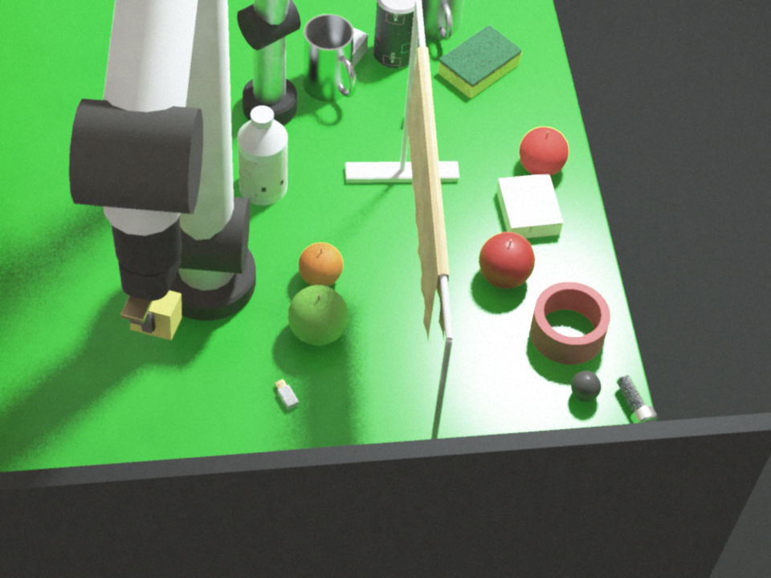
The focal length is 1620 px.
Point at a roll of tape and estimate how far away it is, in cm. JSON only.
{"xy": [576, 302], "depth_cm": 215.9}
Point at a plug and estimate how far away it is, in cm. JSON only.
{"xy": [286, 395], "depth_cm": 206.3}
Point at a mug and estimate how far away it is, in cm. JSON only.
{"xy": [442, 18], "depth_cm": 241.7}
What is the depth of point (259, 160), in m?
2.172
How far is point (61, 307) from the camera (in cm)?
213.6
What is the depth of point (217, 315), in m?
2.124
